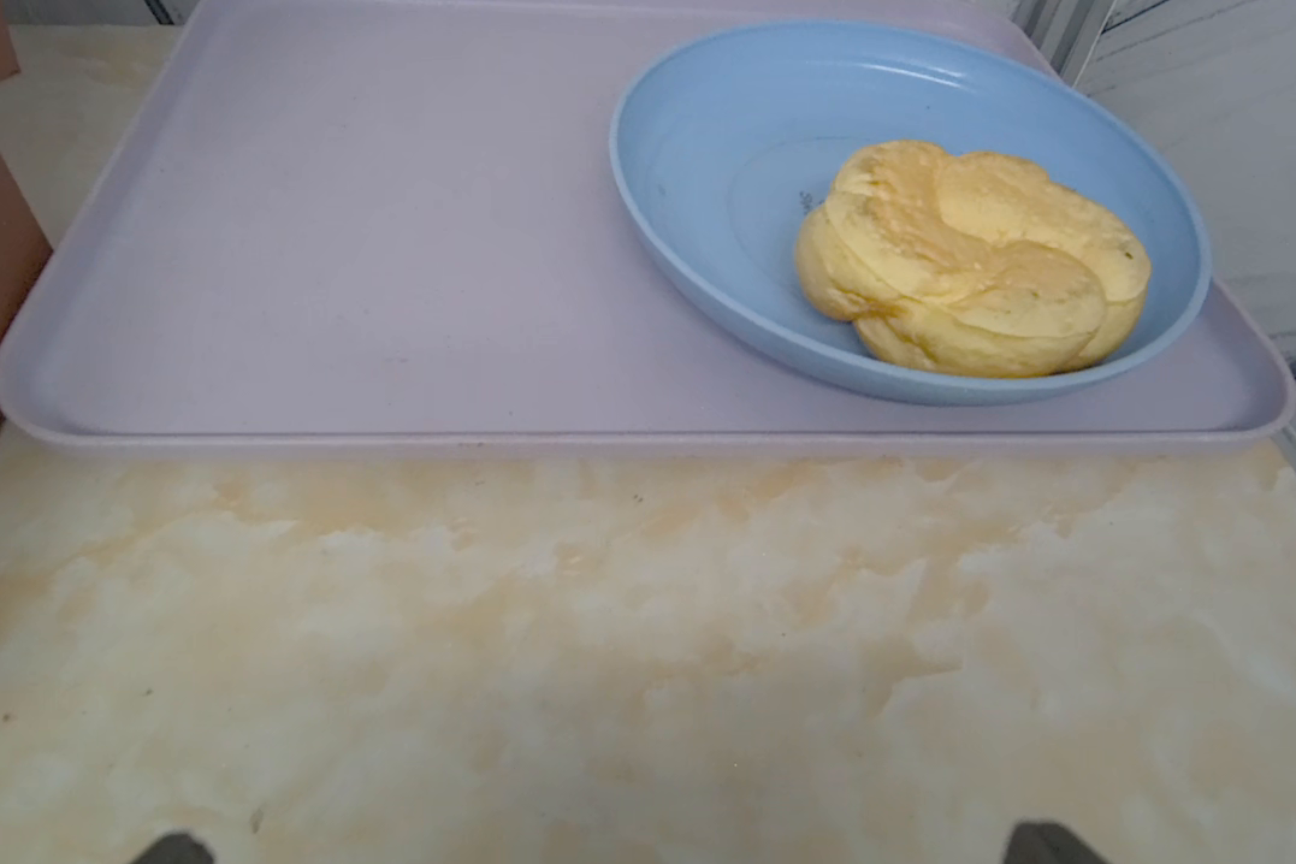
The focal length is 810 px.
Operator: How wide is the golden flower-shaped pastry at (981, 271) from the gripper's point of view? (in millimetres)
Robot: Looks like 94 millimetres.
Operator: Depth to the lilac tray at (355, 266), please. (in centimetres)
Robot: 25 centimetres.
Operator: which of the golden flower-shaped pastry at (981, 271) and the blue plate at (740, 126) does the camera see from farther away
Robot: It would be the blue plate.
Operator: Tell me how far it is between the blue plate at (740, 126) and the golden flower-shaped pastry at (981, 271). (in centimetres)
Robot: Roughly 12 centimetres in a straight line.
